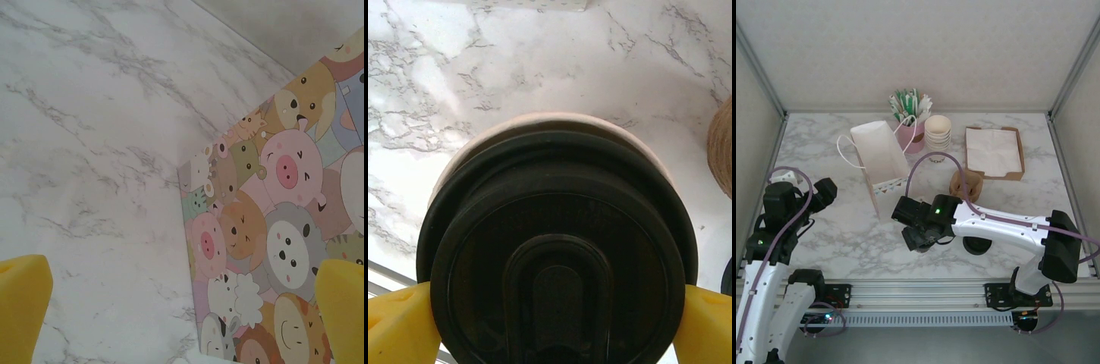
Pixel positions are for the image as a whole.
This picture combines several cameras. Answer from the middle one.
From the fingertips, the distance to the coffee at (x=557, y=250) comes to 0.9 inches.
